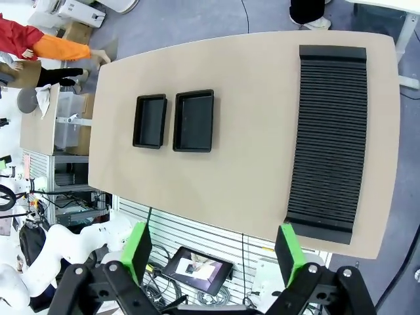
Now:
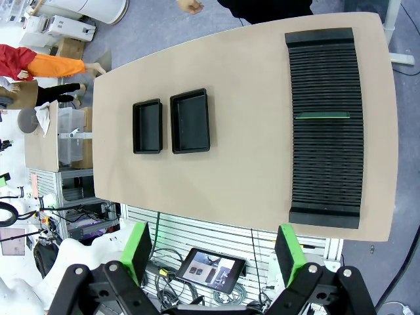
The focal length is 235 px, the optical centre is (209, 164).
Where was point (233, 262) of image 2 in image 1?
[220, 264]
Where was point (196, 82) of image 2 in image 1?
[204, 82]
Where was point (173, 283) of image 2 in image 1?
[158, 279]
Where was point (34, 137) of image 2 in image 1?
[32, 118]
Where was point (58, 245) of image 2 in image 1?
[45, 230]
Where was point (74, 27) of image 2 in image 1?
[84, 11]
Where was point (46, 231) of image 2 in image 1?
[33, 214]
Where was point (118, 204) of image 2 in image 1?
[109, 194]
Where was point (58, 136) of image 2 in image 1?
[56, 119]
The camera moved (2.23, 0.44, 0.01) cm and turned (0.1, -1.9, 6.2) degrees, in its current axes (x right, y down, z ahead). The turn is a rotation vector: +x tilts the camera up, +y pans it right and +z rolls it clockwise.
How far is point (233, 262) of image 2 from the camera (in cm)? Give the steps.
Match in image 1: (220, 264)
Lens distortion: too large to triangulate
Depth by eye ~ 82.4 cm
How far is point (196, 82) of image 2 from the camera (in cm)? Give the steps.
Match in image 1: (204, 82)
Lens distortion: small
Without the rotation = (204, 82) rotated by (-0.1, 1.9, -6.2) degrees = (203, 83)
Disparity in x = 203 - 196 = 7 px, too small to triangulate
Depth by eye ~ 72.1 cm
